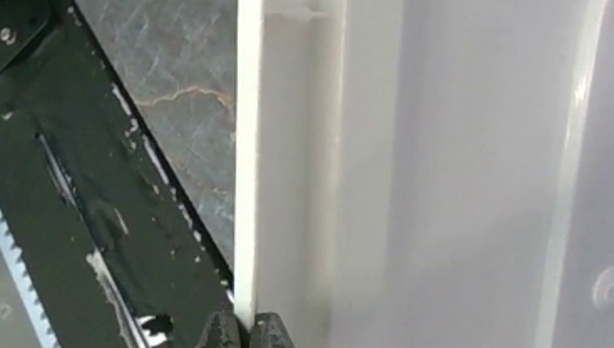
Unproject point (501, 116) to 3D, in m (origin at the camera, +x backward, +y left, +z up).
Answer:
(-0.167, -0.043, 0.012)

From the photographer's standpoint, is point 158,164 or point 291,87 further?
point 158,164

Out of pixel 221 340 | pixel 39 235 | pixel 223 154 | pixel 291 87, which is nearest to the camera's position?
pixel 221 340

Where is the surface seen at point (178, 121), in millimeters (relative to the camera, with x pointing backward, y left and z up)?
(-425, 76, 30)

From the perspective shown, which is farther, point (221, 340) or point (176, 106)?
point (176, 106)

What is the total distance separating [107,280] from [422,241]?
11.56 inches

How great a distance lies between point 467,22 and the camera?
0.160 m

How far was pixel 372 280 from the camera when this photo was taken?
16.1 centimetres

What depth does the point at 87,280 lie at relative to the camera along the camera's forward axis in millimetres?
422

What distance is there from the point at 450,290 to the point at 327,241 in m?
0.035

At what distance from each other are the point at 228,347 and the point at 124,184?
0.330 meters

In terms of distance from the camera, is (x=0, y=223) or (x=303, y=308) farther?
(x=0, y=223)

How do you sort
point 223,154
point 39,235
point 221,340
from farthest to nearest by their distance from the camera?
point 39,235, point 223,154, point 221,340

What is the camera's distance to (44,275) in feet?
1.431

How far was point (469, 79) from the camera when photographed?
162mm

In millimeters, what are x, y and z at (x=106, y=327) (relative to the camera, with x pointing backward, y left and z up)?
(-409, 118, -89)

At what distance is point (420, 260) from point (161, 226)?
271mm

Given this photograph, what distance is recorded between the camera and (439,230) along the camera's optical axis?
0.165 m

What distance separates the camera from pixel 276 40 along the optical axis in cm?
13.7

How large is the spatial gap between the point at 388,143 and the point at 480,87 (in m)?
0.025

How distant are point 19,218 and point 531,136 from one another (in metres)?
0.373

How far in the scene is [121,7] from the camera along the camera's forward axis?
0.464 m

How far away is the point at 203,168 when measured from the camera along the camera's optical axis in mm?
410
